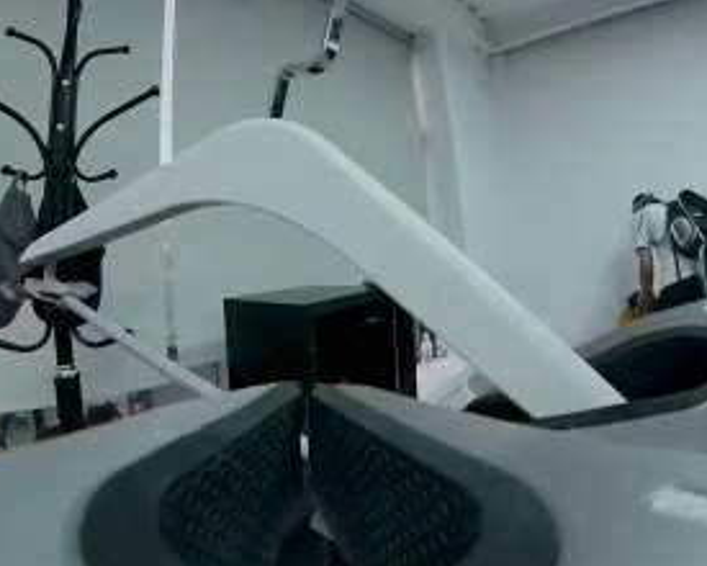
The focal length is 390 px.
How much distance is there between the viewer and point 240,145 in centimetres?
15.4

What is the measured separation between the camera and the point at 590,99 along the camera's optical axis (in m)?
2.702

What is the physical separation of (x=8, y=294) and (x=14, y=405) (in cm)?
55.0

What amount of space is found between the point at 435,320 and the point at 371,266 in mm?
28

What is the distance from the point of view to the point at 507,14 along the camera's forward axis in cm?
269.7

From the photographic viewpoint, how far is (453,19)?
2.436 meters

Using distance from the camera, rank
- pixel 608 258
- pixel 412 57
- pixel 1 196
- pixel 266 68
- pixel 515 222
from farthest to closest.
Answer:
pixel 515 222, pixel 608 258, pixel 412 57, pixel 266 68, pixel 1 196

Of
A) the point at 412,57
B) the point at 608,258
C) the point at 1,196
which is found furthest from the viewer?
the point at 608,258

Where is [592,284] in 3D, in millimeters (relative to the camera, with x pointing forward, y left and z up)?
(2943, -1909, -69)

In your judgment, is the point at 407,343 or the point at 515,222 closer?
the point at 407,343

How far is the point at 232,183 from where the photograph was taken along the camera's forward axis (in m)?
0.158

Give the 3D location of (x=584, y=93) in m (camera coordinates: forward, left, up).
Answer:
(2.713, -1.934, 1.441)

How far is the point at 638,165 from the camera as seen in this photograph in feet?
8.540

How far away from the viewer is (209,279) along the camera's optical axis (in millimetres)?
1346

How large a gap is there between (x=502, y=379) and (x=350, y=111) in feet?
6.791

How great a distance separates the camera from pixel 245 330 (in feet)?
3.613

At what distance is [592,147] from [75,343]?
3.494m

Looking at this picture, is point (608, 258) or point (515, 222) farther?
point (515, 222)

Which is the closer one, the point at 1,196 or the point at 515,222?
the point at 1,196

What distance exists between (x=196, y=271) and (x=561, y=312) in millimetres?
2910

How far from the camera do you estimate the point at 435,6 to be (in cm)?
223.0

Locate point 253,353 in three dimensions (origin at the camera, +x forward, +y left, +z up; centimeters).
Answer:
(109.5, 28.1, -20.8)

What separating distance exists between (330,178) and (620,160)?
3.409 meters
